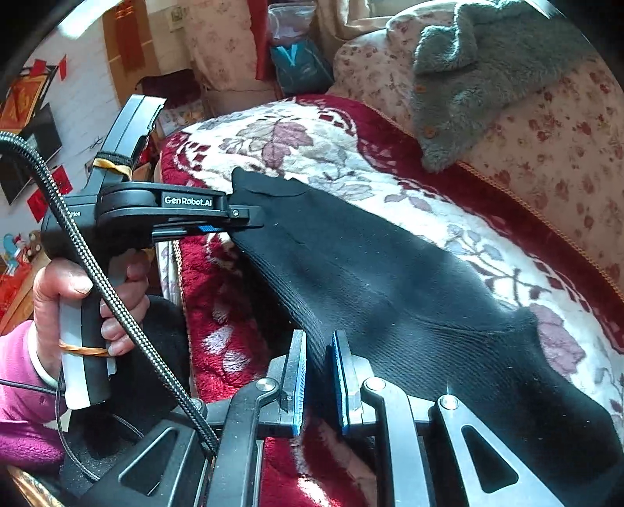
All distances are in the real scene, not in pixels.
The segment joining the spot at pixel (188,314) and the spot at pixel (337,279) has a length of 16.6 centimeters.
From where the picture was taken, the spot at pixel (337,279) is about 16.2 centimeters away.
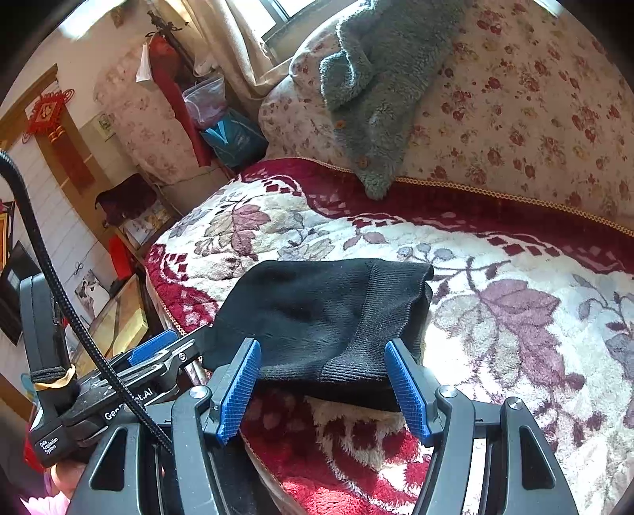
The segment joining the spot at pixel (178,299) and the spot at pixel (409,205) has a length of 49.1 centimeters.
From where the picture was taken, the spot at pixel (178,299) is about 43.4 centimeters away.
